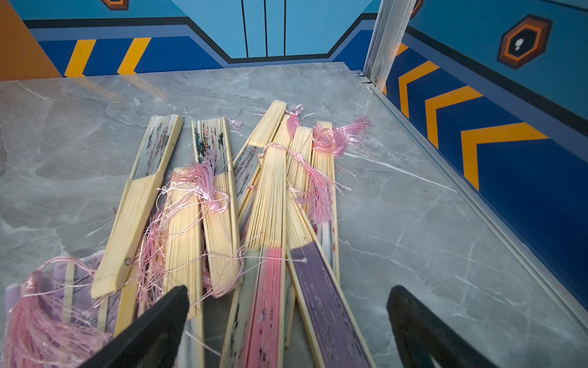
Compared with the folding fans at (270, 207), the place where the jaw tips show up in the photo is lower.
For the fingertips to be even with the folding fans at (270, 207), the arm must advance 8.1 cm.
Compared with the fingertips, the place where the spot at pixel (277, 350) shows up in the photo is lower.
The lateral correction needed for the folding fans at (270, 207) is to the left.
